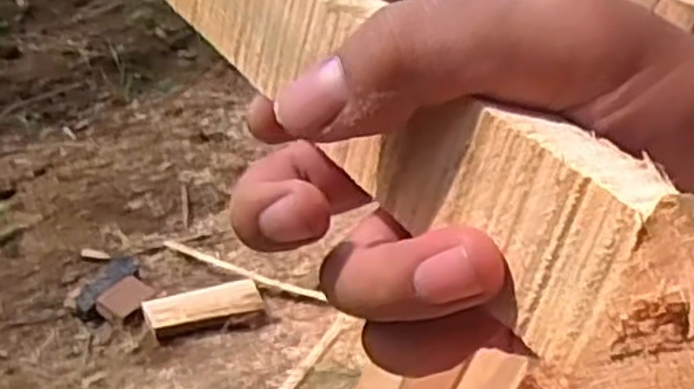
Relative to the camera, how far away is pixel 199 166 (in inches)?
77.21

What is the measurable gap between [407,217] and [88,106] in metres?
2.506

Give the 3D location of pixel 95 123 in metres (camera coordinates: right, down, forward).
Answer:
(-0.727, -0.203, 2.388)

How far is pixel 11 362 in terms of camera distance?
4.786ft

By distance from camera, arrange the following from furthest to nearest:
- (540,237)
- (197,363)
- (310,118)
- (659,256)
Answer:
1. (197,363)
2. (310,118)
3. (540,237)
4. (659,256)

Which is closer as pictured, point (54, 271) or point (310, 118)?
point (310, 118)

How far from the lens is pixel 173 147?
2.048 m

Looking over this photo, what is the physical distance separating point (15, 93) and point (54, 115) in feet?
0.557

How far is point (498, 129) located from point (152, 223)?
1694 mm

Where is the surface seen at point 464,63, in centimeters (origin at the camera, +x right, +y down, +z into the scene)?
(2.3, -2.6, 16.6)

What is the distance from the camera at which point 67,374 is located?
1.452 metres

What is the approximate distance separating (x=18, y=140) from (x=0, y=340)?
0.987 m

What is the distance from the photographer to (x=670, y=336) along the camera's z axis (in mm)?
134

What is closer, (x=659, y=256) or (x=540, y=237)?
(x=659, y=256)

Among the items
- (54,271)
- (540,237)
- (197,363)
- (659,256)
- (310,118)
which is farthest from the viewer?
(54,271)

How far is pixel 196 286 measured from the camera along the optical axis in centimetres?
166.1

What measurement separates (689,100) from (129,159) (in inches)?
76.96

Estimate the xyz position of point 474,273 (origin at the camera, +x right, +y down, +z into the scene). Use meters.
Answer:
(0.025, 0.015, 0.162)

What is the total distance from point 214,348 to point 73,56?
1617mm

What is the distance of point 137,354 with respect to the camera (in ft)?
4.878

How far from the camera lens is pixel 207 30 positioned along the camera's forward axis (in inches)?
10.98

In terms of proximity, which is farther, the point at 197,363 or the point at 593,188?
the point at 197,363

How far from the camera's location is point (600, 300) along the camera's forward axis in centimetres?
14.6
